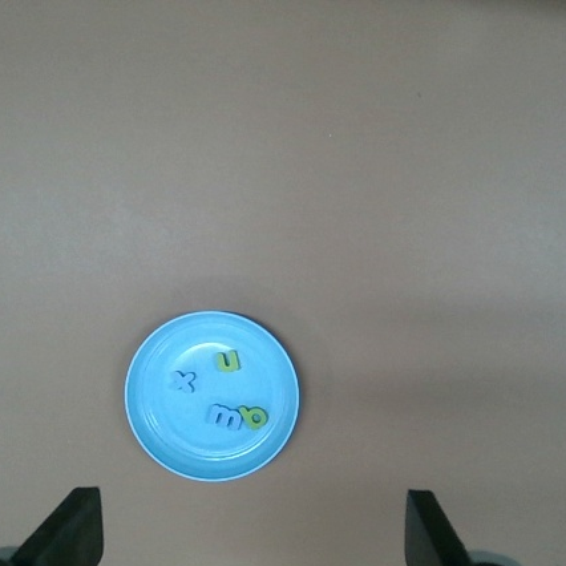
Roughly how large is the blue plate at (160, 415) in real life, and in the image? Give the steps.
True size ≈ 20.2 cm
Edges: (125, 396), (300, 396)
Apparent size = 300 - 125 = 175 px
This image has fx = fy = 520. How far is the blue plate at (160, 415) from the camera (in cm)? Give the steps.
Distance from the camera = focal length × true size / apparent size = 520 × 20.2 / 175 = 60.0 cm
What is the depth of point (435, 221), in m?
0.597
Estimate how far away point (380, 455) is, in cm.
62.5
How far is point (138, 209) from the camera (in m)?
0.592
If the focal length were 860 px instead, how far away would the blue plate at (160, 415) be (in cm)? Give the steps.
Distance from the camera = focal length × true size / apparent size = 860 × 20.2 / 175 = 99.3 cm
